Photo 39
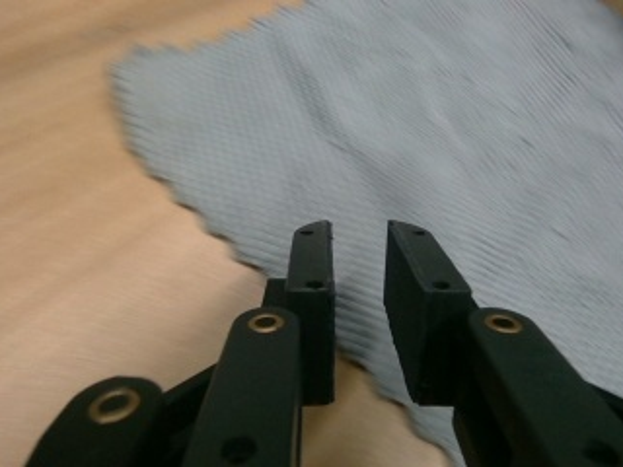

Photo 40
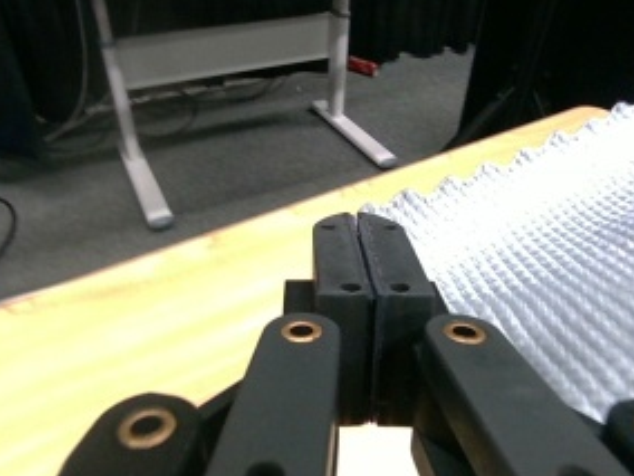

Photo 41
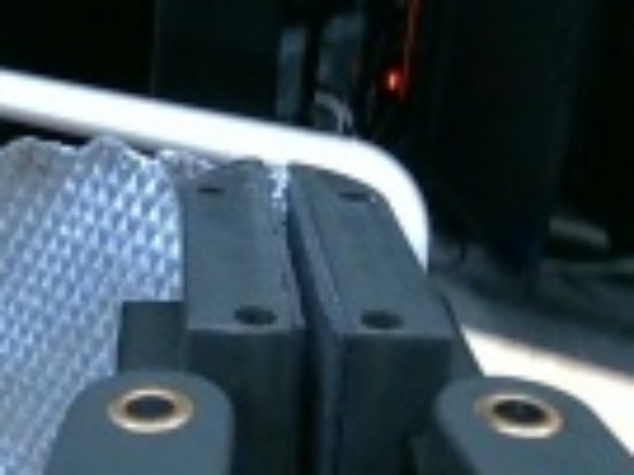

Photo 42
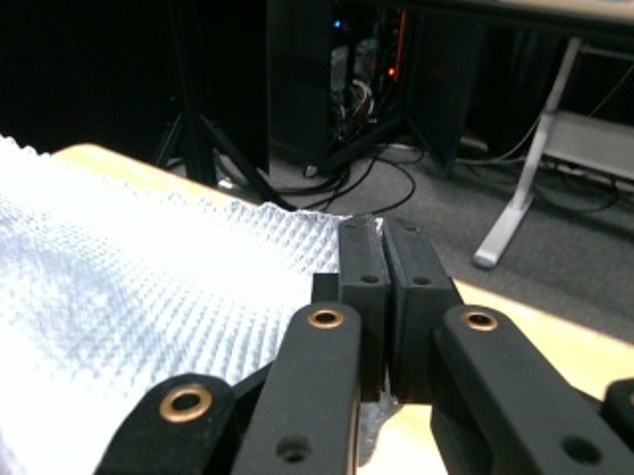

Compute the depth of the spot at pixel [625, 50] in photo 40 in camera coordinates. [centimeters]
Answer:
121.9 centimetres
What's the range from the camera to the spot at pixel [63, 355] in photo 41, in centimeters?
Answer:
13.9 centimetres
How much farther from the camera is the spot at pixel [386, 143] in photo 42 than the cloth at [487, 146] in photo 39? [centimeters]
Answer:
173.0 centimetres
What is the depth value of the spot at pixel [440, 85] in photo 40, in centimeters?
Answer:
209.3 centimetres
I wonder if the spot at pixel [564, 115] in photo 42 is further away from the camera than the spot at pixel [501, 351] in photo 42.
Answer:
yes
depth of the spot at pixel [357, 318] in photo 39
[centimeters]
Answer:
12.8 centimetres
